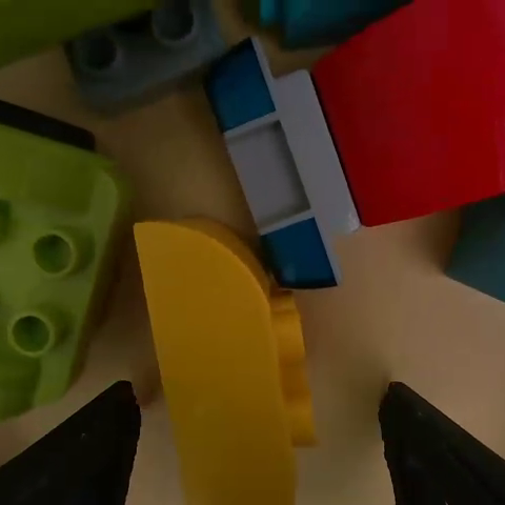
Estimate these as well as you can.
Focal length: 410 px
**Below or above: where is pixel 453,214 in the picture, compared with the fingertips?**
above

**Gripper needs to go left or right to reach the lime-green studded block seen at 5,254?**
left

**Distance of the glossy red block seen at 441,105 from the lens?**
0.065 metres

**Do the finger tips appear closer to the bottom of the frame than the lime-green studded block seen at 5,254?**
yes

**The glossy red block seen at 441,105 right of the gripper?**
yes

